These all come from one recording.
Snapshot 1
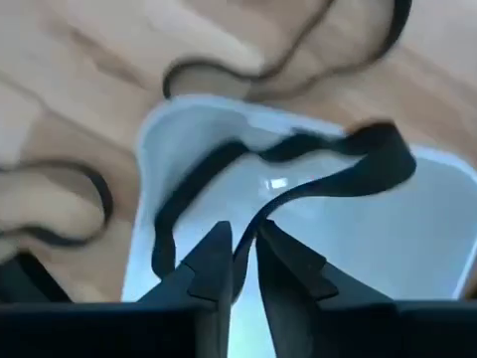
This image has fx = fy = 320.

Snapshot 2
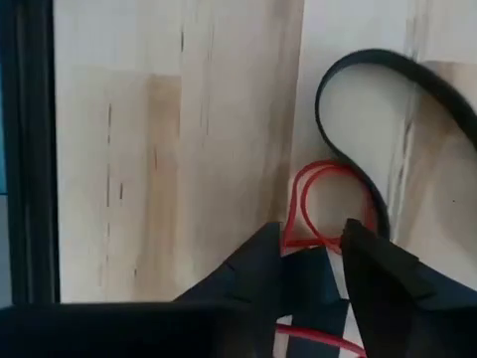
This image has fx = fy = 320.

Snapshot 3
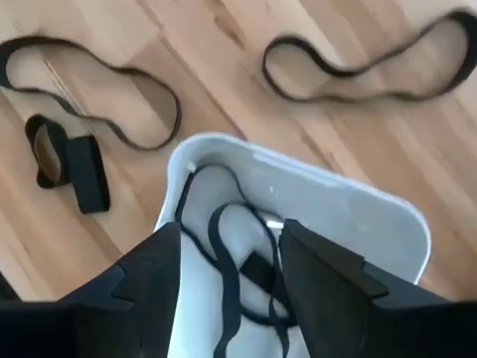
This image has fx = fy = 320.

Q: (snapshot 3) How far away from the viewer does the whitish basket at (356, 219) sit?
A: It's roughly 23.8 centimetres from the lens.
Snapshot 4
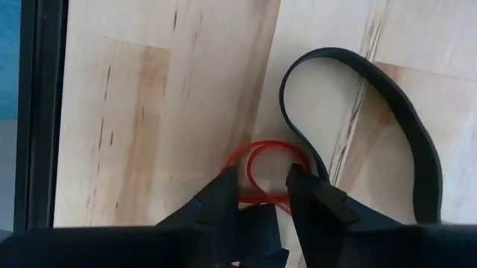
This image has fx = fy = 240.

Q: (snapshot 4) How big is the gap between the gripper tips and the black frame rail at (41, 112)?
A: approx 11.4 centimetres
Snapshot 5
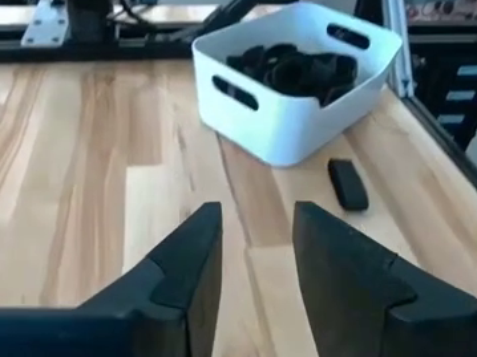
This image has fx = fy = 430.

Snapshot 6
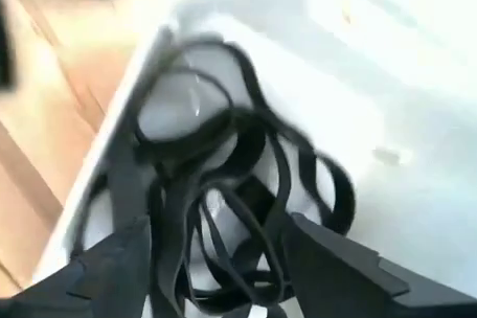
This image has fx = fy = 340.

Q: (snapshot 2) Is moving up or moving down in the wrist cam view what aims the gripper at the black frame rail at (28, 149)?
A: Up.
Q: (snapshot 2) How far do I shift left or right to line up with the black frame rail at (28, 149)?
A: For the black frame rail at (28, 149): 11.4 centimetres left.
